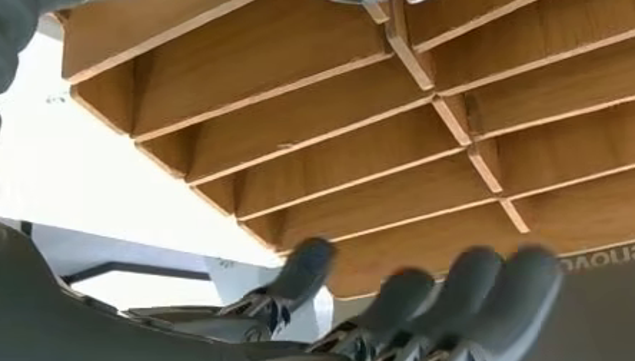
### Answer this for the image: pixel (562,123) closer to the camera than pixel (502,33)? Reply YES or NO.
NO

### Say the depth of pixel (537,221). Roughly is fine. Reply in plain English.
The camera is separated from pixel (537,221) by 23 cm.

### How far away does pixel (316,125) sit from the point where this was shot? Roughly is fine. Reply in plain English.
The estimated depth of pixel (316,125) from the camera is 21 cm.

### Distance of pixel (246,275) relative to pixel (537,221)? Roughly is fine. Reply in plain English.
Measured in 3D, the distance from pixel (537,221) to pixel (246,275) is 145 cm.

### Please tell me the depth of pixel (246,275) as seen from the camera. Roughly is fine. Reply in plain English.
From the lens, pixel (246,275) is about 163 cm away.

### Tell me the distance between the camera and pixel (295,125). Roughly is fine. Reply in plain English.
From the viewpoint of this photo, pixel (295,125) is 21 cm away.

### Camera distance of pixel (599,209)? Roughly is fine. Reply in plain English.
From the viewpoint of this photo, pixel (599,209) is 21 cm away.

### If you measured straight from pixel (316,125) to pixel (295,125) with a ruler, what would you get? Roughly is fine. Reply in plain English.
From pixel (316,125) to pixel (295,125) it is 1 cm.

